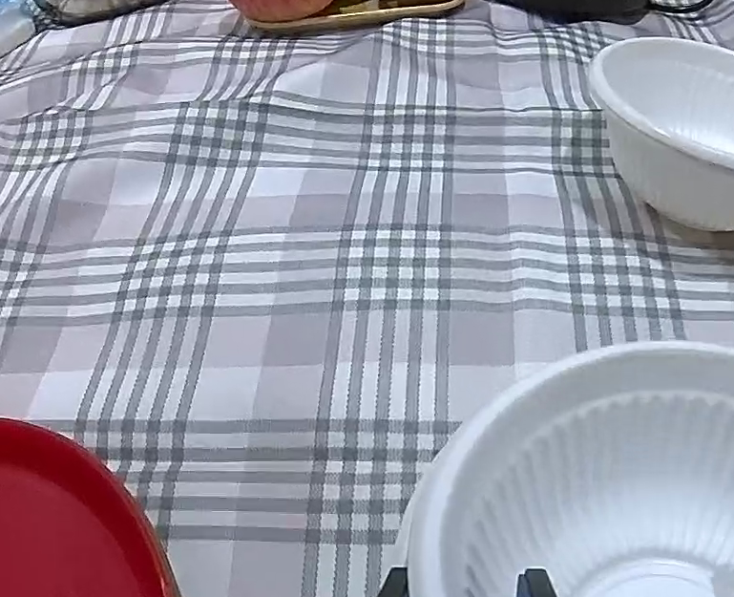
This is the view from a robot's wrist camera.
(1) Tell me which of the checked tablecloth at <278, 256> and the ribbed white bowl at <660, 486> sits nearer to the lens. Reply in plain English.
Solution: That's the ribbed white bowl.
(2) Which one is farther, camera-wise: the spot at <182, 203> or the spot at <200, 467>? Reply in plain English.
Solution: The spot at <182, 203>, by depth.
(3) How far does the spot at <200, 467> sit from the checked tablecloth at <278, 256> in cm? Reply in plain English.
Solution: Roughly 10.8 cm.
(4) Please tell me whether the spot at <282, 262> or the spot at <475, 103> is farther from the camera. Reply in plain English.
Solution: It would be the spot at <475, 103>.
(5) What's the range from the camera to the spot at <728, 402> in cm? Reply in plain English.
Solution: The spot at <728, 402> sits about 17.6 cm away.
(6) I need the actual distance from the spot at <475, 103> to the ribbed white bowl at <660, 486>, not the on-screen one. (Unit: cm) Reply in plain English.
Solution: approx 27.2 cm
